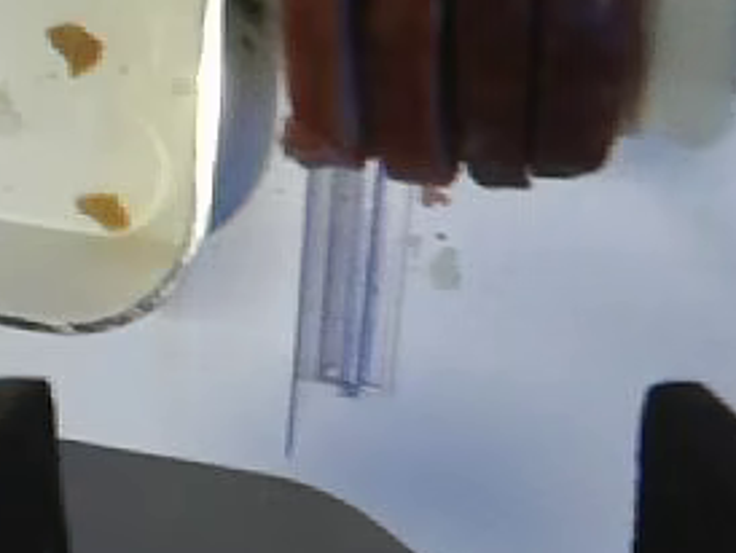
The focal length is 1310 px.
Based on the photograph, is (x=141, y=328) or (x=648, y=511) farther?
(x=141, y=328)

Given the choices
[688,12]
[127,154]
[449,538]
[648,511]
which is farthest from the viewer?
[449,538]

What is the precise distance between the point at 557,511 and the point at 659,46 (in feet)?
0.39

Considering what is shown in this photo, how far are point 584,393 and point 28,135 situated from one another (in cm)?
12.1

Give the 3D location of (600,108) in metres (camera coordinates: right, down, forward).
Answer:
(0.033, -0.024, 0.187)

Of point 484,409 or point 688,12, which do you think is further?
point 484,409

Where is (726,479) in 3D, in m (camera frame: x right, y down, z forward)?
(0.026, 0.015, 0.100)

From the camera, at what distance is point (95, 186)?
10.19 inches

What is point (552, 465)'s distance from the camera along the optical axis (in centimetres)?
27.0

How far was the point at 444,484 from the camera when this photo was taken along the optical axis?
275 millimetres

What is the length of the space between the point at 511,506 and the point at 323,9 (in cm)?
13.2

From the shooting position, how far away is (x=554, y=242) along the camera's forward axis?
252 millimetres

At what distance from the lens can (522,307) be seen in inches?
10.16

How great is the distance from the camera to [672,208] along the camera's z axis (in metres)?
0.25

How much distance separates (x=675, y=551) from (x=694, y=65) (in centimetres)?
8.8

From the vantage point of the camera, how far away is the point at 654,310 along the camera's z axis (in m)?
0.25

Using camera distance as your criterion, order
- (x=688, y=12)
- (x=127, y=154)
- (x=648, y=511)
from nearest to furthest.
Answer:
(x=648, y=511) → (x=688, y=12) → (x=127, y=154)

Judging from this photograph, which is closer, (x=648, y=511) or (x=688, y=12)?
(x=648, y=511)

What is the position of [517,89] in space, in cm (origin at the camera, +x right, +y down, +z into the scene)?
(2.1, -2.7, 18.6)

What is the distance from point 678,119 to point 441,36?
0.04 meters

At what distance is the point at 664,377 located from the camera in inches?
10.18

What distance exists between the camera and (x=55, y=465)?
0.12 metres

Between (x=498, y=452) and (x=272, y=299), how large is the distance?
0.06 meters
